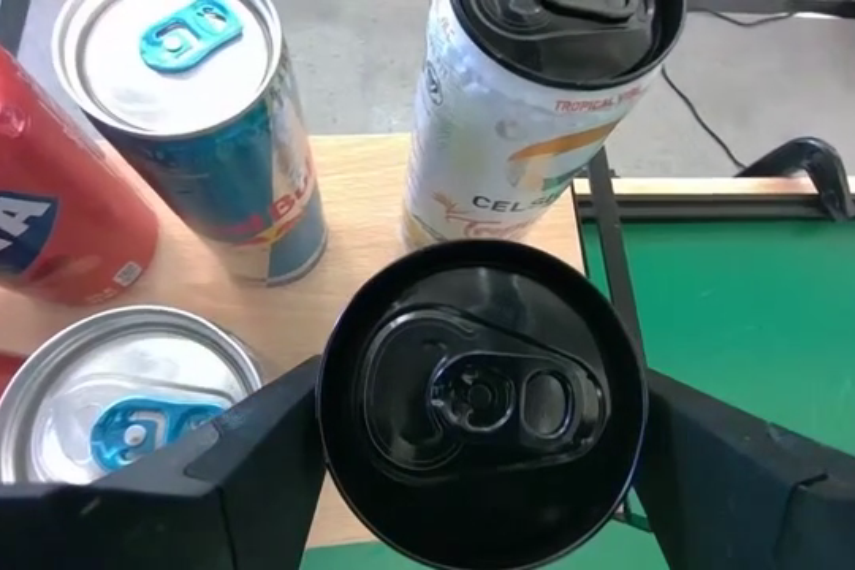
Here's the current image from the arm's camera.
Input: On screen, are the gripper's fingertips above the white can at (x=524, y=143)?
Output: No.
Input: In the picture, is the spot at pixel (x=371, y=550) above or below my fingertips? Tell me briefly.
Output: The spot at pixel (x=371, y=550) appears below the fingertips in the picture.
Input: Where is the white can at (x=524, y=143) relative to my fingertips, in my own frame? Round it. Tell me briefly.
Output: Shift 1 centimeter to the right, 5 centimeters up and 3 centimeters forward.
